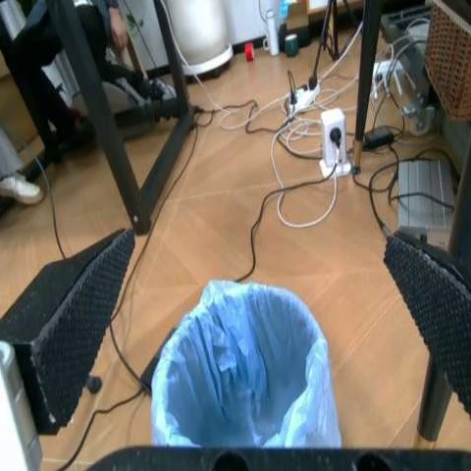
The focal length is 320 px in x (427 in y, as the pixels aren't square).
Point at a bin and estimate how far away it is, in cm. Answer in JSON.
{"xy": [241, 377], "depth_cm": 56.4}
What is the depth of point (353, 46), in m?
1.85
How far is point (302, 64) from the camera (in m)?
1.94
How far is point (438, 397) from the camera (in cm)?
41.6
